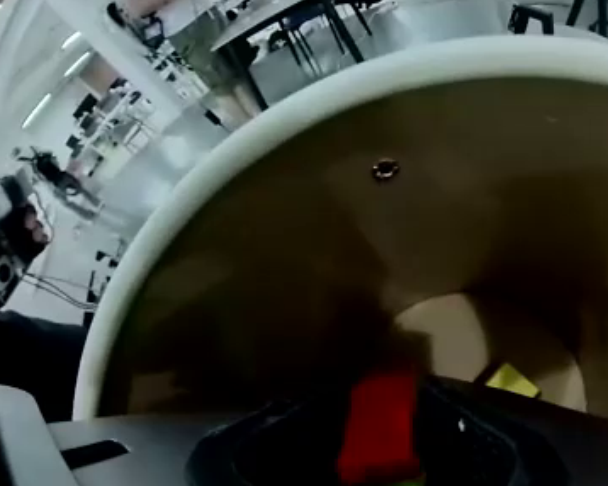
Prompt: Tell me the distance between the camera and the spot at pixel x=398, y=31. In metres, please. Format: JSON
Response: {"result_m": 1.79}

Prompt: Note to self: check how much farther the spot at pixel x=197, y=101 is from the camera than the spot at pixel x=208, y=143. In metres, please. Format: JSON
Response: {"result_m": 0.90}

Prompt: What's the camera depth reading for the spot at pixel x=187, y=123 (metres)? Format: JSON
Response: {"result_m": 3.12}

